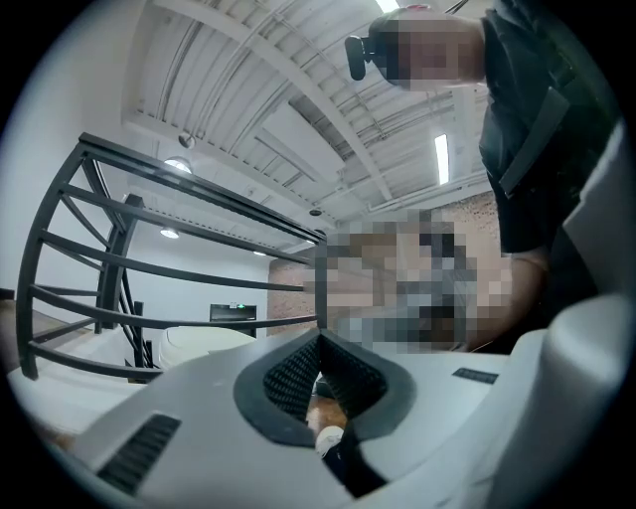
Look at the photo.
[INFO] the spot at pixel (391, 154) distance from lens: 2.57m
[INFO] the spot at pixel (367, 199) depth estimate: 3.93m
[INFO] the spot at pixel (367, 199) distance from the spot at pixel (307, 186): 1.67m
